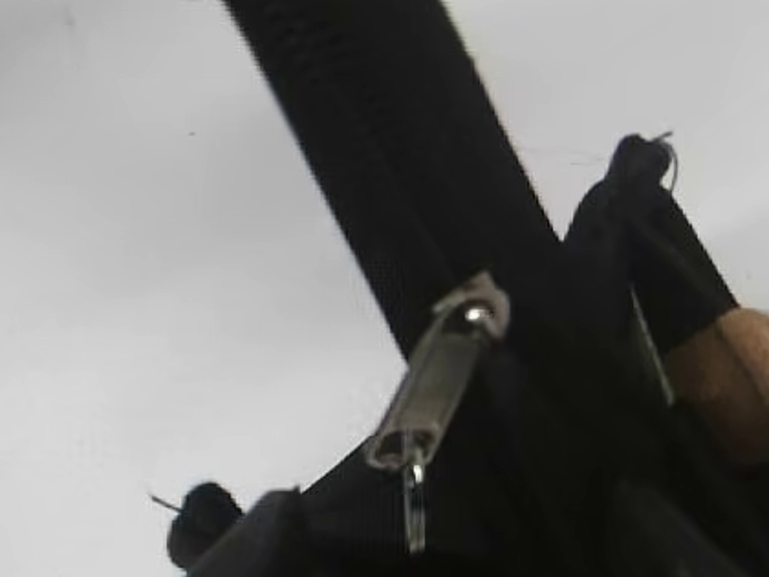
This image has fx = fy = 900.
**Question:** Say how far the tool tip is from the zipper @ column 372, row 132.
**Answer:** 57 mm

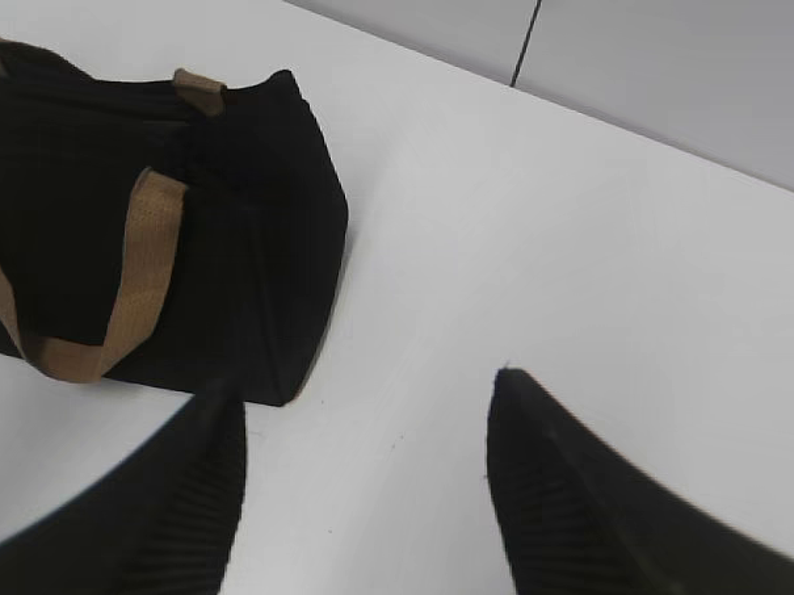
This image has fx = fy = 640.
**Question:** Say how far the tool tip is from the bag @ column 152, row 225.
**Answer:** 226 mm

